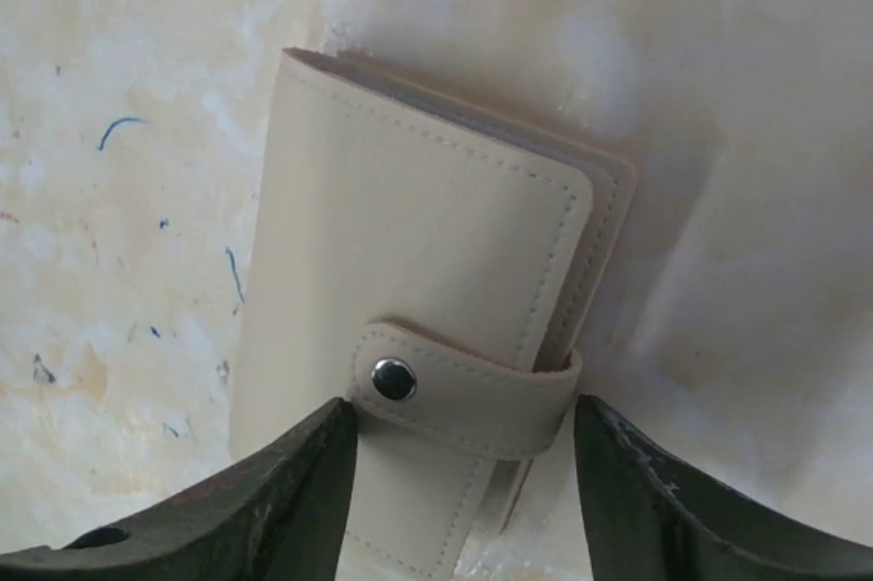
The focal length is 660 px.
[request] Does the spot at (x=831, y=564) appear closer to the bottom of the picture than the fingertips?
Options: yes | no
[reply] yes
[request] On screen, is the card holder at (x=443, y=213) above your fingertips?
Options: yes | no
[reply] yes
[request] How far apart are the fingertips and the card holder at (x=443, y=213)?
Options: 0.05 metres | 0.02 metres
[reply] 0.05 metres
